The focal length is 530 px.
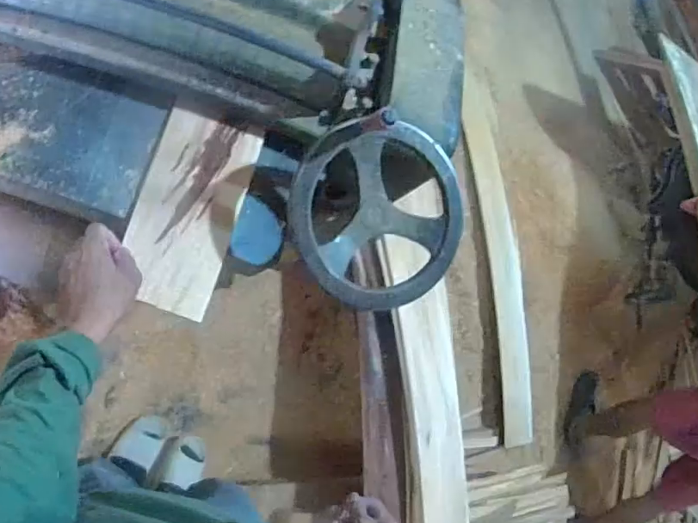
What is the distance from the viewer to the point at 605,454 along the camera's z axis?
189.0 centimetres

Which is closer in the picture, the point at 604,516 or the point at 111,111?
the point at 111,111

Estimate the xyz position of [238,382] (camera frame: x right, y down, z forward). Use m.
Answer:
(-0.283, 0.318, 1.345)

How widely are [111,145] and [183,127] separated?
0.098 meters

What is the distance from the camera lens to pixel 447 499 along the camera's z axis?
1.113 metres

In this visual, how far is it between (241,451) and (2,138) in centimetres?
102.8

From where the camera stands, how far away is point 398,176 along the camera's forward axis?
2.639ft

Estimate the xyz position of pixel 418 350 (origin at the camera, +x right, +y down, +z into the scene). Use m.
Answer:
(0.165, 0.194, 1.189)

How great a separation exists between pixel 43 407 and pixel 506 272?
1518 millimetres

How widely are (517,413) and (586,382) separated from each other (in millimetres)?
427

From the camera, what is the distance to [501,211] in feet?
5.735

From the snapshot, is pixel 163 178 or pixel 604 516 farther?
pixel 604 516

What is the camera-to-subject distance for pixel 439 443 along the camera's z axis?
114.9cm

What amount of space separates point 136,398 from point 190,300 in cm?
75.5

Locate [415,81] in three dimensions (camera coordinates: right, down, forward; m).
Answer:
(0.098, -0.228, 0.661)

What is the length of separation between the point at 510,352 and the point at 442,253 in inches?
43.46

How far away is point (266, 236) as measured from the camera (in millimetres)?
670

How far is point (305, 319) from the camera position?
1.442 metres

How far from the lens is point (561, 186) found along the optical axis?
1811 mm

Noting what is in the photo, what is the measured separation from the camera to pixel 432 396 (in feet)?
3.826
